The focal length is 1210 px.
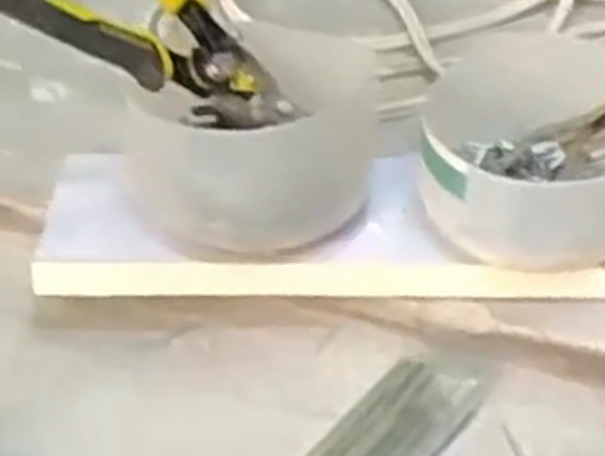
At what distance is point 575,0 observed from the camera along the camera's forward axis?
0.998 metres

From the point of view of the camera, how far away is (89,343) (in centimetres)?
73.2

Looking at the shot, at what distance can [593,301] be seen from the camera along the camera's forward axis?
0.709 meters

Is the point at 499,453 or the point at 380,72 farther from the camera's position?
the point at 380,72

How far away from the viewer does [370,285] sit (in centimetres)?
71.4

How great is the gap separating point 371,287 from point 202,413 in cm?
12.2

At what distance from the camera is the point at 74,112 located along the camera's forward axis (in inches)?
33.60

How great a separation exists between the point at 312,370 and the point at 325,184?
0.371 feet

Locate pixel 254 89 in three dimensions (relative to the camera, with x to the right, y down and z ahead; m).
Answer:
(-0.028, -0.083, 0.738)

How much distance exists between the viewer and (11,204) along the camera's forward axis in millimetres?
801

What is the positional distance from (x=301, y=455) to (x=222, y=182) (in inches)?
6.10

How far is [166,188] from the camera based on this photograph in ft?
2.264

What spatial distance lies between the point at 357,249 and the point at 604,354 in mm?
157

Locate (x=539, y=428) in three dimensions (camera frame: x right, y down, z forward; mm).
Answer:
(133, 112, 668)

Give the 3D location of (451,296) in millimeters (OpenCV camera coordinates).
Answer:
(88, 41, 714)

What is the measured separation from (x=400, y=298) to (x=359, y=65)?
25.2cm

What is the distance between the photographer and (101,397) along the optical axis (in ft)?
2.297

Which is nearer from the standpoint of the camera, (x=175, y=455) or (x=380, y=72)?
(x=175, y=455)

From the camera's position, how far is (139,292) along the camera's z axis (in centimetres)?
71.4

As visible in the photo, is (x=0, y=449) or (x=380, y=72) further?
(x=380, y=72)

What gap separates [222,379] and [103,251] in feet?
0.328
